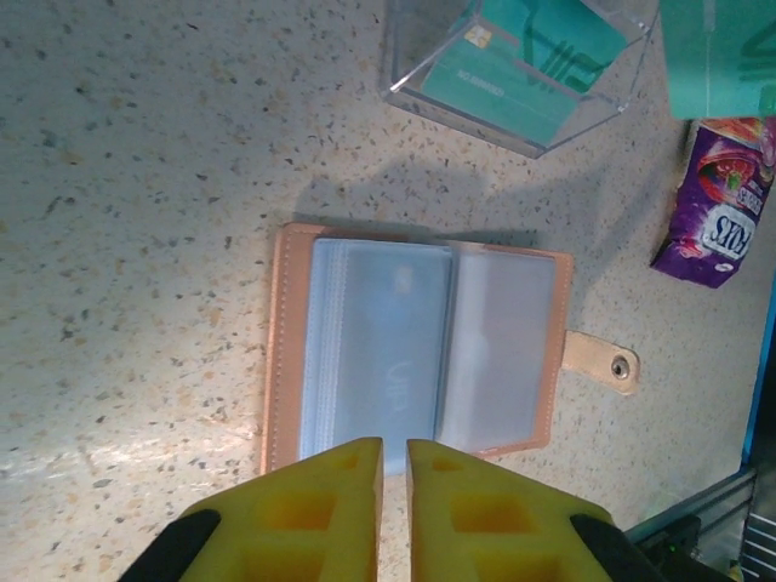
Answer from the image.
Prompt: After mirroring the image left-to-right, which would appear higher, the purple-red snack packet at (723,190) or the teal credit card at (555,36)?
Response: the teal credit card

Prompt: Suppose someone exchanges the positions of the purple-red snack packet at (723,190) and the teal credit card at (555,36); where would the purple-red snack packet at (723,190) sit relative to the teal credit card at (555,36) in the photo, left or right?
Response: left

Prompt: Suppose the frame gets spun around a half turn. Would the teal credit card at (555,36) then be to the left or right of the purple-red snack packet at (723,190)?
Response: right

